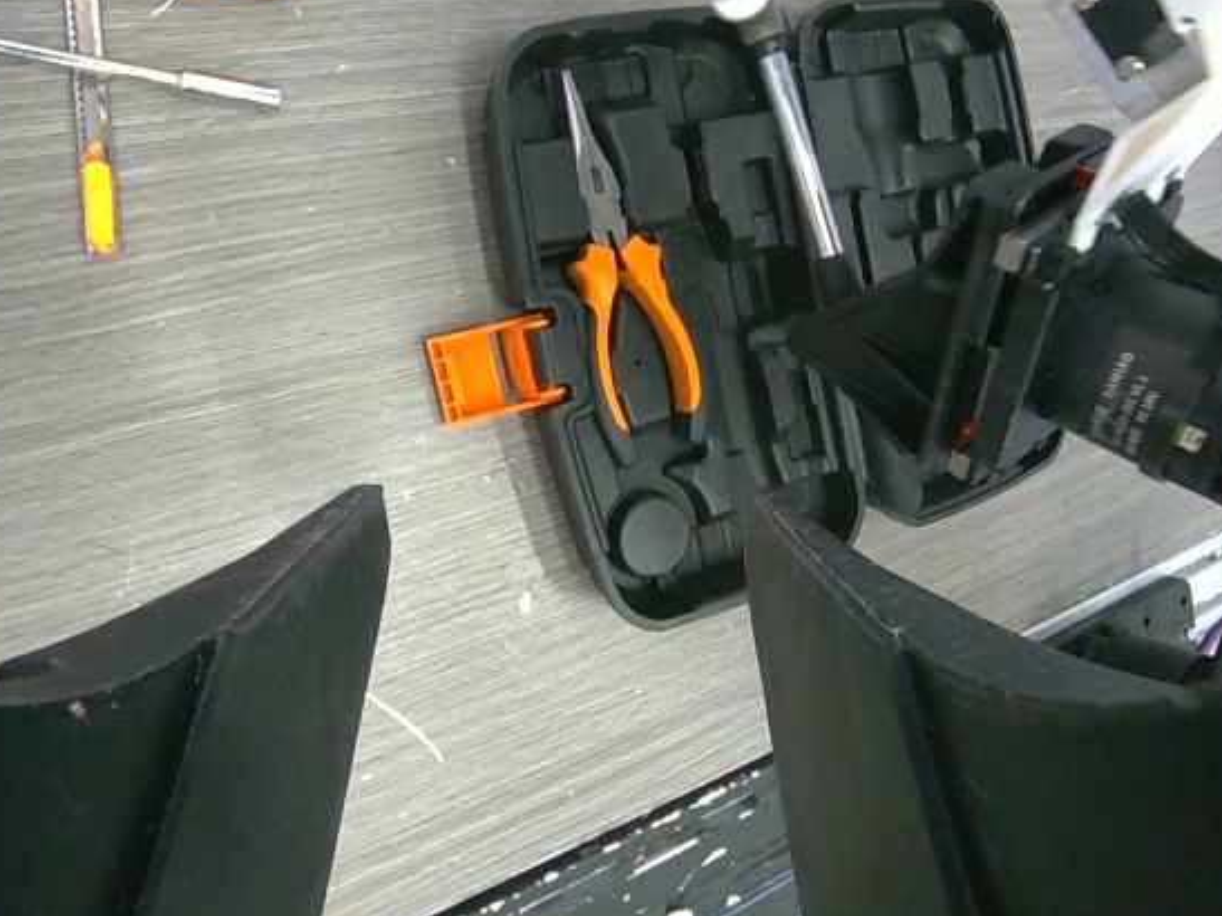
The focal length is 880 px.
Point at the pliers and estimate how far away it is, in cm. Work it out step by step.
Pixel: (617, 260)
Opposite edges: (568, 274), (662, 254)
Apparent span = √((662 − 568)² + (274 − 254)²) = 96 px
True span ≈ 4.2 cm
Depth = focal length × true span / apparent span = 880 × 4.2 / 96 = 38.5 cm
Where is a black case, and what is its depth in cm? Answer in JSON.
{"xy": [912, 74], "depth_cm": 43.4}
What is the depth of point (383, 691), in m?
0.35
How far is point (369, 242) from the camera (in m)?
0.34
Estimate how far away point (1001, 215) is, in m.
0.23
